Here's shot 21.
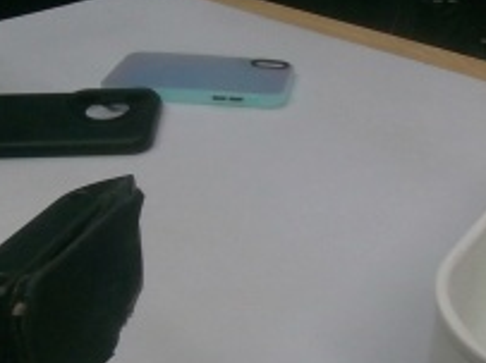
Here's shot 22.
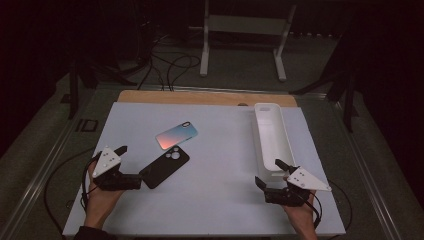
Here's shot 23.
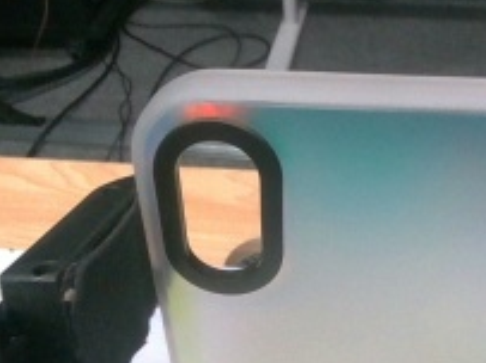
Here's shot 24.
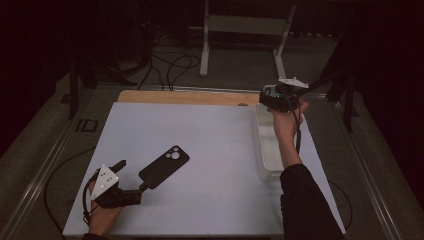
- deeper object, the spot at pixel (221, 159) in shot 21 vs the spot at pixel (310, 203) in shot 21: spot at pixel (221, 159) in shot 21
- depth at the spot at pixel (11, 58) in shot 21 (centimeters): 49.5
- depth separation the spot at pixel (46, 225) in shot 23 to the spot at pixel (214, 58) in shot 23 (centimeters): 122.1
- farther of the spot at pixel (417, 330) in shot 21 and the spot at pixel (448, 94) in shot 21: spot at pixel (448, 94) in shot 21
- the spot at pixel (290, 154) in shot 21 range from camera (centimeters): 34.2
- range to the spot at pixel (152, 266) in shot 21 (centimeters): 26.3
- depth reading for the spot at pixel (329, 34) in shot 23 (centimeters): 162.1
